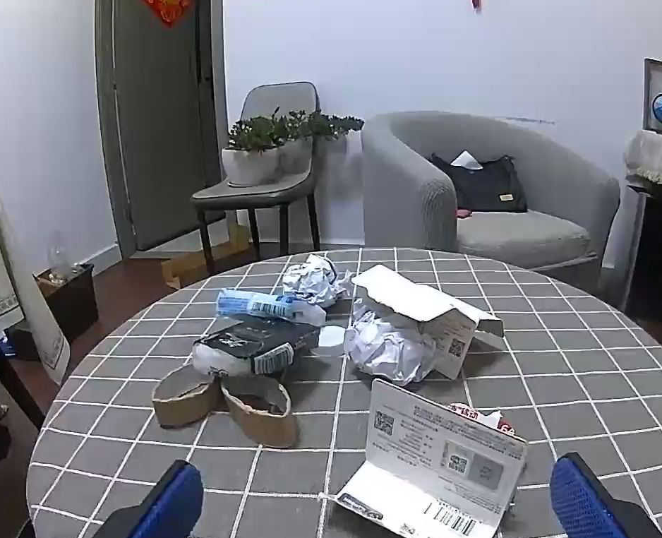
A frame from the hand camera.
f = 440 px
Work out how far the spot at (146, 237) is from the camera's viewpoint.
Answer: It's about 251.9 centimeters away.
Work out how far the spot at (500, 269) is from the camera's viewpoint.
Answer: It's about 44.1 centimeters away.
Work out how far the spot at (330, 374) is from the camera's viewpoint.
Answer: It's about 28.5 centimeters away.
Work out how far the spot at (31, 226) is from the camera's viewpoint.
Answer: It's about 176.3 centimeters away.
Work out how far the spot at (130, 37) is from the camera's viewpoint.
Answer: It's about 210.6 centimeters away.
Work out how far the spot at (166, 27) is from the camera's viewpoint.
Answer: It's about 228.1 centimeters away.
